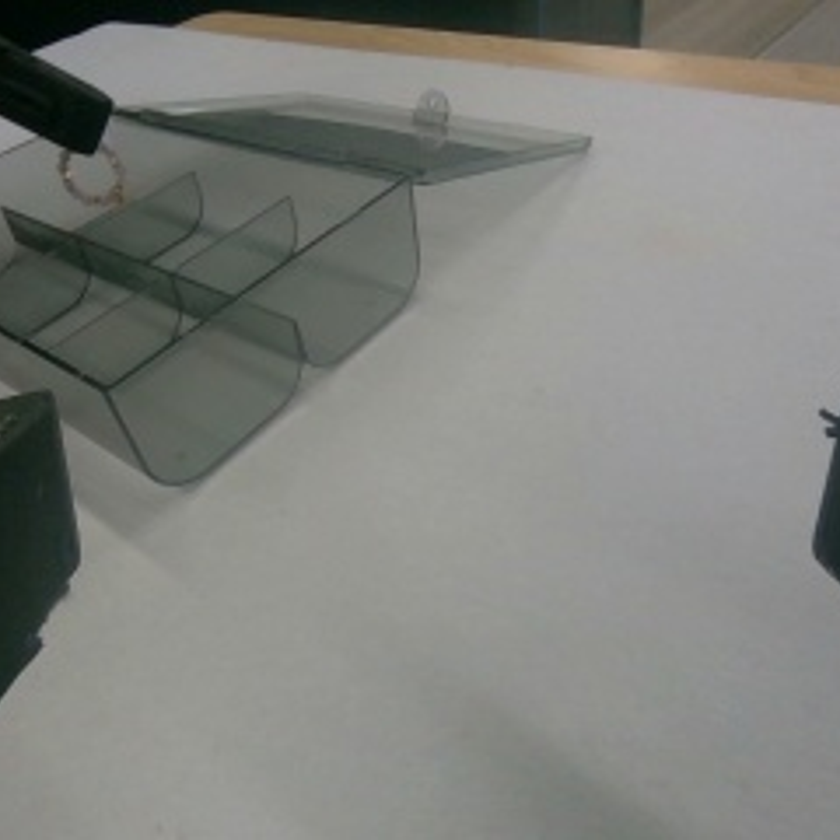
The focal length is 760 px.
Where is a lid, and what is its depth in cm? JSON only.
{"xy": [421, 145], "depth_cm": 36.3}
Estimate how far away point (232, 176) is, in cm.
30.5
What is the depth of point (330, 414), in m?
0.23
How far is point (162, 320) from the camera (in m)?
0.27
